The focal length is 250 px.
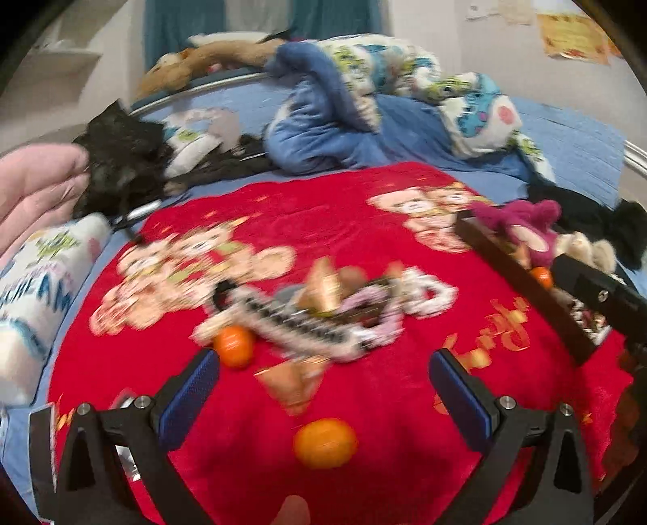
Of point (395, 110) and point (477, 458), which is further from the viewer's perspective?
point (395, 110)

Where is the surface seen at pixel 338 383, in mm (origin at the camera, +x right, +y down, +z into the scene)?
(12, 92, 196)

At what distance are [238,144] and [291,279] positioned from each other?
108.2cm

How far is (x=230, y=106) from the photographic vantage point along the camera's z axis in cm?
97.3

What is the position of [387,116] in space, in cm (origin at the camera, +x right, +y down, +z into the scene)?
(24.2, -60.9, 78.0)

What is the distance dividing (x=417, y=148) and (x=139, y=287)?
930 millimetres

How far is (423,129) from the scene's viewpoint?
0.774 m

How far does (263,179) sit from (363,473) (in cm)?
87.7

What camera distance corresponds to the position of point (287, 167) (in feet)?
2.486

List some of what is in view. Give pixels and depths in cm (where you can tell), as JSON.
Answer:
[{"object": "white scrunchie", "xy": [429, 293], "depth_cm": 26.7}, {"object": "black bag", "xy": [117, 162]}, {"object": "red blanket", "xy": [364, 226], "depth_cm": 42.5}]

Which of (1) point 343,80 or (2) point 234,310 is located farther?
(1) point 343,80

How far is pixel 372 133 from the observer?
2.576 ft

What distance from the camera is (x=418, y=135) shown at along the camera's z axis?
2.563 feet

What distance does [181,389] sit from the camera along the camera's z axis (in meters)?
0.072

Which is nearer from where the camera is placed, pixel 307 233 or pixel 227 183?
pixel 307 233

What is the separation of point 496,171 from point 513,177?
77 mm

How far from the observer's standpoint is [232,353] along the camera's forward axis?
19.7 cm

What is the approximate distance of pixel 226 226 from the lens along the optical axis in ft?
1.570
